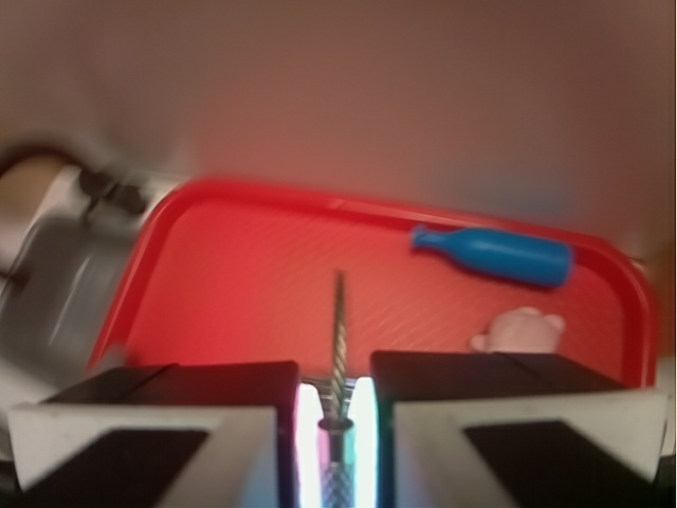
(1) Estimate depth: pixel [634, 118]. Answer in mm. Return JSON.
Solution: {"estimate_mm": 179}
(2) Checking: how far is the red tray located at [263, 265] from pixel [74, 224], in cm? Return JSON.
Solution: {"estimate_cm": 21.5}
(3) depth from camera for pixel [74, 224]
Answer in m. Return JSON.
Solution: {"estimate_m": 0.345}
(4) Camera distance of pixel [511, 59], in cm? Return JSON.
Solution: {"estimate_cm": 17.6}
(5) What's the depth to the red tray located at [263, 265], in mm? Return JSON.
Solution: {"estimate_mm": 295}
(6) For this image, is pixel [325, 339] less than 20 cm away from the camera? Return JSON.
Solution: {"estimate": false}
